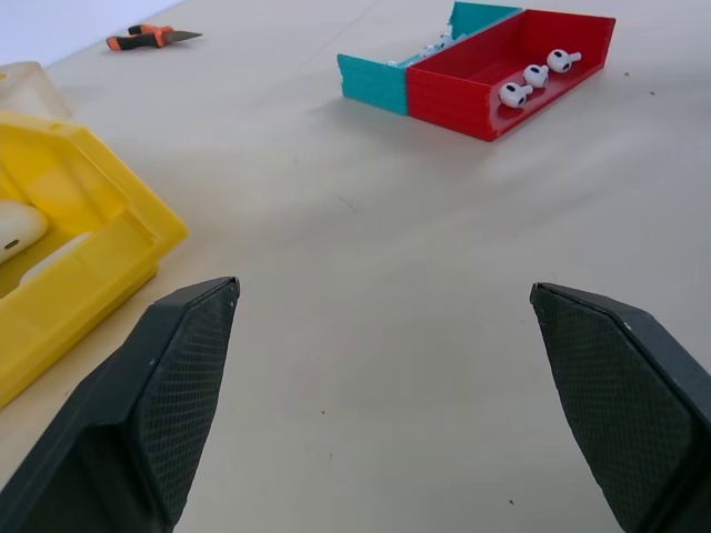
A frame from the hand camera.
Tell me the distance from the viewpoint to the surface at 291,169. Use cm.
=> 28.5 centimeters
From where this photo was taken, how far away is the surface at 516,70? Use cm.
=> 33.6 centimeters
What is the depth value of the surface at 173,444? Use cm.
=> 6.7 centimeters
